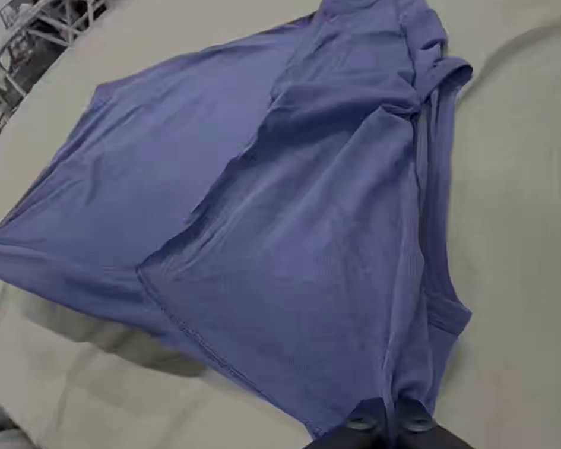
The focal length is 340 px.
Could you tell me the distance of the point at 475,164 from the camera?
8.46 inches

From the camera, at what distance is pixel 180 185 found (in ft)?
0.811

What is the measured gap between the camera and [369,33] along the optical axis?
0.256m

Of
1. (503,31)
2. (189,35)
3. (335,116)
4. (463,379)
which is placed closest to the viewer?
(463,379)

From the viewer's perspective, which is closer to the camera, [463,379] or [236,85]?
[463,379]

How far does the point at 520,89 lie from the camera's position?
23.4 centimetres

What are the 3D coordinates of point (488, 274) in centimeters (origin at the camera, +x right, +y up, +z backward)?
(12.5, -3.0, -17.6)

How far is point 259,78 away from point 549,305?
0.284m

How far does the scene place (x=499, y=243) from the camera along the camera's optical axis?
7.16 inches

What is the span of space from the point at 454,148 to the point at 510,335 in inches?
5.72

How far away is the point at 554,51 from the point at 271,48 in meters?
0.297

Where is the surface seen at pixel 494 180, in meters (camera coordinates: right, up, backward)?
(0.148, 0.034, -0.203)

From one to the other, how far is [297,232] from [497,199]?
0.457 feet

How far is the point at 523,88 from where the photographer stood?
23.3 cm

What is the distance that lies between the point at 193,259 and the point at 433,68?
0.257 m

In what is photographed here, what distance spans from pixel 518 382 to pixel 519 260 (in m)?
0.078

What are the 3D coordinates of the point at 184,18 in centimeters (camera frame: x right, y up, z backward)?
(-22.9, 42.1, -62.4)

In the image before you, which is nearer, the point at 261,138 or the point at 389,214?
the point at 389,214

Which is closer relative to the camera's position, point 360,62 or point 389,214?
point 389,214

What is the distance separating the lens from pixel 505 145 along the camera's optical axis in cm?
21.3

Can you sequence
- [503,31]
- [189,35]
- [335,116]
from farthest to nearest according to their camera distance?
[189,35] > [503,31] > [335,116]

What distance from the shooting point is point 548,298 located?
15.3 cm

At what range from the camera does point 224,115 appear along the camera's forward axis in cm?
26.8
